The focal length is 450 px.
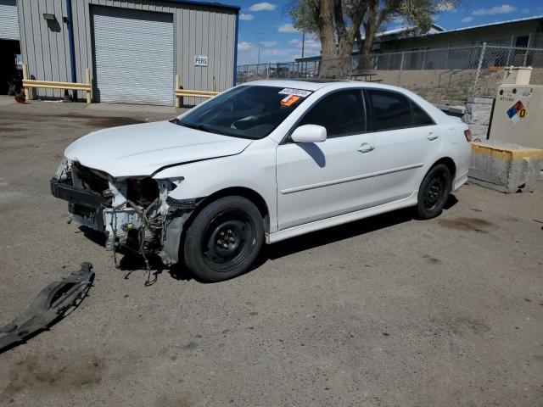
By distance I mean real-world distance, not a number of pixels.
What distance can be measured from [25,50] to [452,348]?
1853 cm

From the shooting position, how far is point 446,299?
377cm

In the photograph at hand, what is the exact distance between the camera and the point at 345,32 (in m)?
25.6

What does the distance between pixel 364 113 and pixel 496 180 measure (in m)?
4.16

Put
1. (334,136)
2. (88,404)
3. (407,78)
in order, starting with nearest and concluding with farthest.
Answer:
(88,404) → (334,136) → (407,78)

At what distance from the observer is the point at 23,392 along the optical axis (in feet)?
7.99

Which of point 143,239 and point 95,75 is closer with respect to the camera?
point 143,239

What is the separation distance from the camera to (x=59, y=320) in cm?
312

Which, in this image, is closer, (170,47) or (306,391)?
(306,391)

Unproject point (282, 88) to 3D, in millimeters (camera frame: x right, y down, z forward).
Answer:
(109, -1182, 4637)

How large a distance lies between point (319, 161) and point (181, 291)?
1692 mm

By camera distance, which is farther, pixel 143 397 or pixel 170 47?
pixel 170 47

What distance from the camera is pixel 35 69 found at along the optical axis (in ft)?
56.1

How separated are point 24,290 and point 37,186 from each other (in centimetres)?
314

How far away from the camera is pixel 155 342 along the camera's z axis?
2.95 metres

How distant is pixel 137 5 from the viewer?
17375mm

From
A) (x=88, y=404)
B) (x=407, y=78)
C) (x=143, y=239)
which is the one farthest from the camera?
(x=407, y=78)

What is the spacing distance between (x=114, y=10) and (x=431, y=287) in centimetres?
1723

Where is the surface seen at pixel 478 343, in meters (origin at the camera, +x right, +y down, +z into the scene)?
(1.45, 0.99, 3.17)

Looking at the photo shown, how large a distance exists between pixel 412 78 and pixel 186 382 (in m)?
14.6

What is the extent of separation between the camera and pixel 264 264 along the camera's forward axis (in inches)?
166

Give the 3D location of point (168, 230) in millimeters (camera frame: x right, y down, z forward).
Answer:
(-789, 204, 3449)

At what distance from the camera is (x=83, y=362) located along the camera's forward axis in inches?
107
